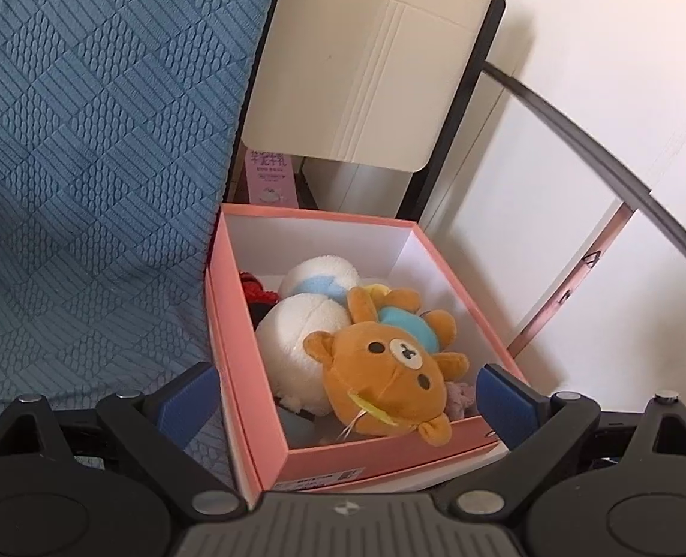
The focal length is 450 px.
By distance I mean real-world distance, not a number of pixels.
dist the spot at pixel [499, 56] to the spot at pixel [677, 198]? Use a full sentence. Between the spot at pixel [499, 56] and the spot at pixel [677, 198], the distance is 16.9 inches.
Find the distance between the spot at pixel [114, 6] and the camera. Use a full sentence. Seen from the camera, the spot at pixel [114, 6] lies at a depth of 14.2 inches.
Need depth of the spot at pixel [108, 183] from the camera. Use a full sentence. The estimated depth of the spot at pixel [108, 183] from the camera is 19.0 inches.
Next: the spot at pixel [499, 56] or the spot at pixel [677, 198], which is closer to the camera? Use a full sentence. Depth-wise, of the spot at pixel [499, 56] and the spot at pixel [677, 198], the nearer is the spot at pixel [677, 198].
Please identify which of the spot at pixel [35, 160] and the spot at pixel [161, 455] is nearest the camera. Use a full sentence. Of the spot at pixel [35, 160] and the spot at pixel [161, 455], nearest the camera position is the spot at pixel [161, 455].
what is distance of the spot at pixel [513, 234] to the camera
Use a full sentence. From the lens, the spot at pixel [513, 234] is about 26.3 inches away.
What's the 3D distance the spot at pixel [35, 160] to the spot at pixel [161, 455]? Use a full sentence. The real-world distance between the spot at pixel [35, 160] and the spot at pixel [161, 455] is approximately 20.3 inches.
